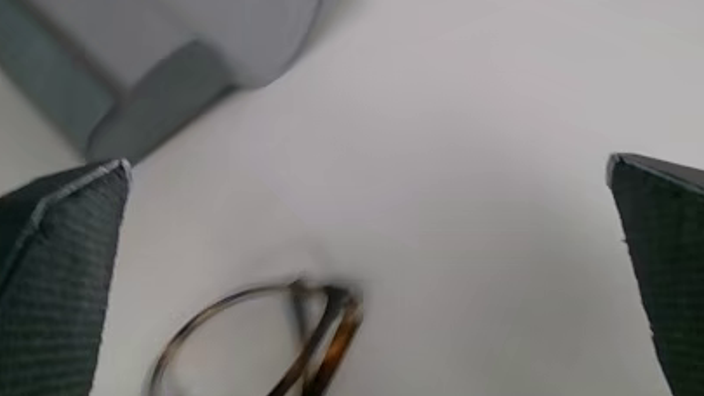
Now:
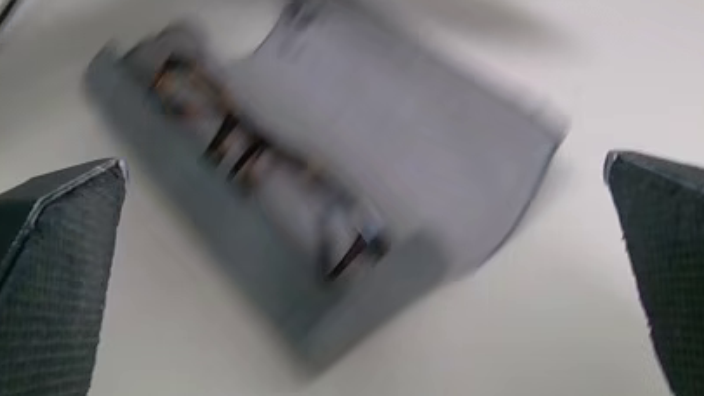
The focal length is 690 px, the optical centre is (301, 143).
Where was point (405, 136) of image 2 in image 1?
out of view
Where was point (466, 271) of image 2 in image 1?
[250, 85]
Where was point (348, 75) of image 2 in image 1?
out of view
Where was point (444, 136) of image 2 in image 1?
out of view
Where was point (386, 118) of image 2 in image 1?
out of view
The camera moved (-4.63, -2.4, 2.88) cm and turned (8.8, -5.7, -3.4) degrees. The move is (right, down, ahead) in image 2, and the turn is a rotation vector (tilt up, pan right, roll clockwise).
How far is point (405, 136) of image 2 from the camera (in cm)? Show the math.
In image 1: out of view, so can't triangulate
Estimated depth ≈ 26.7 cm
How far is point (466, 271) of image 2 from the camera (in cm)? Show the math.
In image 1: (250, 85)
Lens distortion: small
Without the rotation = (250, 85) rotated by (-8.8, 5.7, 3.4) degrees = (319, 190)
Parallax in x = 319 - 466 = -147 px
Pixels from centre = 319 - 301 = 18 px
Depth = (focal length * move right - pixels from centre * move ahead) / parallax = (690 * (-4.63) - 18 * 2.88) / (-147) = (-3194.7 - 51.84) / (-147) = -3246.54 / (-147) = 22.1 cm
